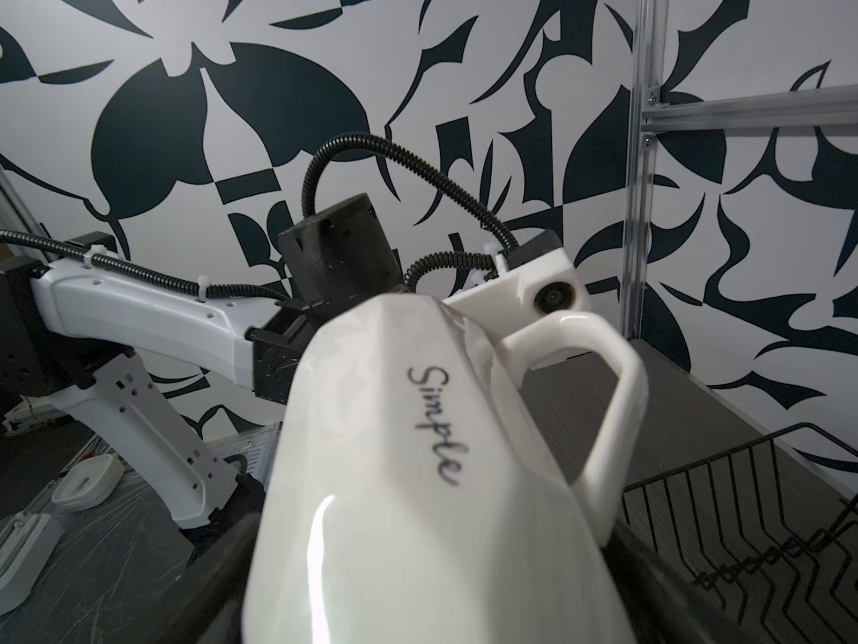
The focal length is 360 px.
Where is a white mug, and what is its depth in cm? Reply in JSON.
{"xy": [416, 484], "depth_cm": 7.1}
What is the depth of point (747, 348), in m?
0.562
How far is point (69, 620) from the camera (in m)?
0.490
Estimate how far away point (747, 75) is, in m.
0.471
